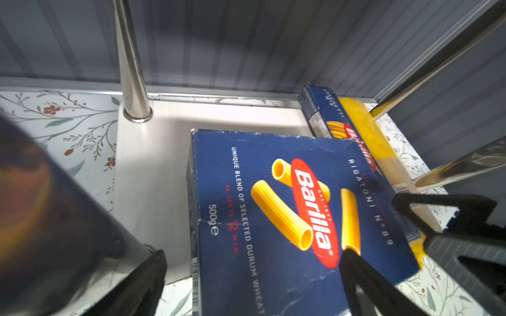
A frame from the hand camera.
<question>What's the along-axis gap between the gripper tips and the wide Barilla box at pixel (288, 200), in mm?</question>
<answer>55 millimetres</answer>
